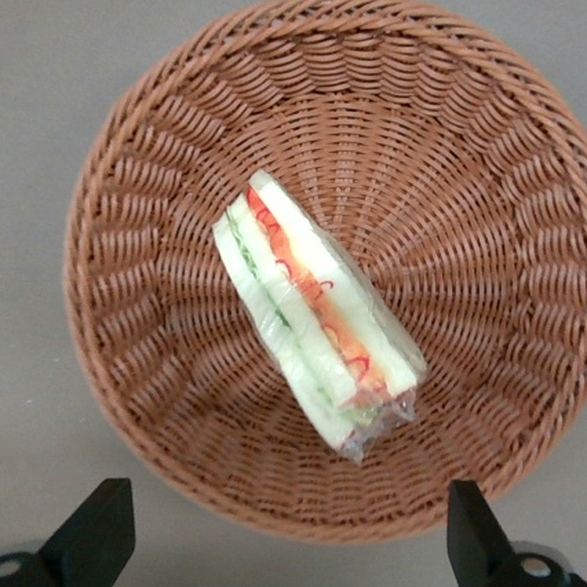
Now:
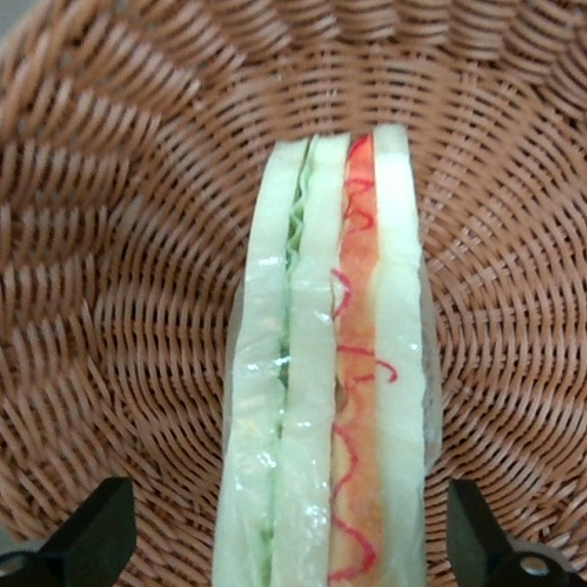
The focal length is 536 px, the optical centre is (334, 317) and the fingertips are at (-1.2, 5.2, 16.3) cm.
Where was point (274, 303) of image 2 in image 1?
[260, 296]
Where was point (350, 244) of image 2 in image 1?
[274, 243]
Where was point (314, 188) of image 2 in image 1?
[243, 231]
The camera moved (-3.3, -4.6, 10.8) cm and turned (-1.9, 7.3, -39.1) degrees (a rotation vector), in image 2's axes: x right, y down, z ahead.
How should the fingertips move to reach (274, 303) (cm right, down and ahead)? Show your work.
Match in image 1: (260, 296)
Lens distortion: small
Corrected for the turn = (260, 296) rotated by (1.9, -7.3, 39.1) degrees = (231, 213)
Disparity in y = 213 − 303 = -90 px
Pixels from centre = 213 − 317 = -104 px
Depth = (focal length × move down − pixels from centre × move ahead) ÷ disparity = (536 × (-4.6) − (-104) × 10.8) ÷ (-90) = (-2465.6 − (-1123.2)) ÷ (-90) = -1342.4 ÷ (-90) = 14.9 cm
Right of the camera = (x − centre x) × depth ÷ focal length = (274 − 334) × 14.9 ÷ 536 = -1.7 cm
Down from the camera = (y − centre y) × depth ÷ focal length = (303 − 317) × 14.9 ÷ 536 = -0.4 cm
From the fingertips = (right, down, depth) − fingertips = (-1.7, -0.4, 14.9) − (-1.2, 5.2, 16.3) = (-0.5, -5.6, -1.4) cm
Between the fingers? no
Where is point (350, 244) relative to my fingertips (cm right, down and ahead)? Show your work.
Match in image 1: (274, 243)
Lens distortion: small
Corrected for the turn = (274, 243) rotated by (1.9, -7.3, 39.1) degrees = (276, 180)
Disparity in x = 276 − 350 = -74 px
Pixels from centre = 276 − 334 = -58 px
Depth = (focal length × move right − pixels from centre × move ahead) ÷ disparity = (536 × (-3.3) − (-58) × 10.8) ÷ (-74) = (-1768.8 − (-626.4)) ÷ (-74) = -1142.4 ÷ (-74) = 15.4 cm
Right of the camera = (x − centre x) × depth ÷ focal length = (350 − 334) × 15.4 ÷ 536 = 0.5 cm
Down from the camera = (y − centre y) × depth ÷ focal length = (244 − 317) × 15.4 ÷ 536 = -2.1 cm
From the fingertips = (right, down, depth) − fingertips = (0.5, -2.1, 15.4) − (-1.2, 5.2, 16.3) = (1.7, -7.3, -0.9) cm
Between the fingers? no
